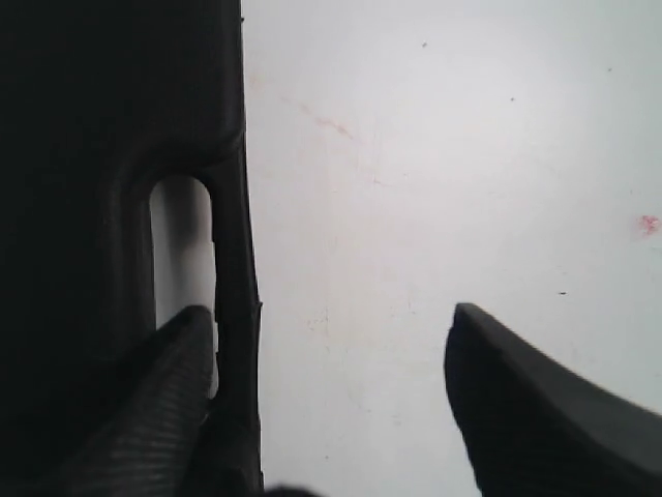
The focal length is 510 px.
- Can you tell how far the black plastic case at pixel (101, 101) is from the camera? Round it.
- 7 inches.
